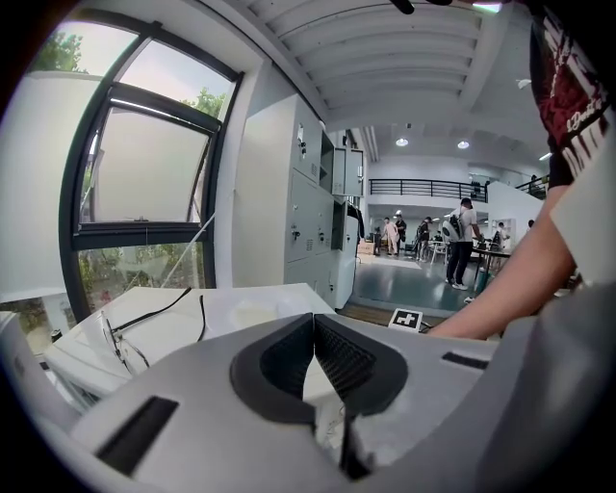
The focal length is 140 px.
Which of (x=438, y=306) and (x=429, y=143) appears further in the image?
(x=429, y=143)

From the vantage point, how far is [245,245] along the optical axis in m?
0.762

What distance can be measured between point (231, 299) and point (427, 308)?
213.2cm

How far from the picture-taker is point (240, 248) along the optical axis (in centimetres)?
79.0

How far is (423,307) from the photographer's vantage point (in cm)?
146.3

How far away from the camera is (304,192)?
73.3 centimetres

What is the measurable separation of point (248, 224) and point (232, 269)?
32.4 centimetres

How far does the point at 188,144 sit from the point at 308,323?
1.356m

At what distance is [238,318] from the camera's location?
6.68 inches

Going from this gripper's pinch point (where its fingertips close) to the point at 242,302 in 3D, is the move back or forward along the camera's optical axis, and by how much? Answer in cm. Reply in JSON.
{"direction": "forward", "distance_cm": 10.0}

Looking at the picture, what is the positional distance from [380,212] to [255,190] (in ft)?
17.231

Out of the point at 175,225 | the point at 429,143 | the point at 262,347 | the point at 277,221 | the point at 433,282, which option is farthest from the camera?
the point at 429,143

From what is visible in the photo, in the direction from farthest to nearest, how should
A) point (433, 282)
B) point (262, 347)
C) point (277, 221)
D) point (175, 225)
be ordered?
point (433, 282)
point (175, 225)
point (277, 221)
point (262, 347)

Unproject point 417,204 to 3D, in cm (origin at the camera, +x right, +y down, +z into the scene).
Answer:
(375.1, -134.7, 434.1)

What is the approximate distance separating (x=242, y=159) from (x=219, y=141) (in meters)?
0.378

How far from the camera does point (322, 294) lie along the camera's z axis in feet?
3.635

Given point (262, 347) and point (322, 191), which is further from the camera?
point (322, 191)

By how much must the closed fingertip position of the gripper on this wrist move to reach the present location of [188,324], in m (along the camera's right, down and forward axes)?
(-0.166, 0.052, 0.031)

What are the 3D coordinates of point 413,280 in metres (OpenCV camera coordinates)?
(2.000, 0.734, 2.429)

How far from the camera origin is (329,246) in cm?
113.6

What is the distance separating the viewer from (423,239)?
401.7cm

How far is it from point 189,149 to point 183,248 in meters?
0.754

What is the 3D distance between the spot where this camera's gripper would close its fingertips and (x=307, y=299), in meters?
0.151

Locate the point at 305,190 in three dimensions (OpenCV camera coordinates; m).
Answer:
(-0.024, -0.280, 0.742)

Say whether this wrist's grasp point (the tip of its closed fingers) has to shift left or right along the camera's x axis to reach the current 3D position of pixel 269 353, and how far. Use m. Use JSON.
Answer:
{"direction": "left", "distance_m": 0.028}

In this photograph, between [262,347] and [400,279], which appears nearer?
[262,347]

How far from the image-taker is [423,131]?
3554mm
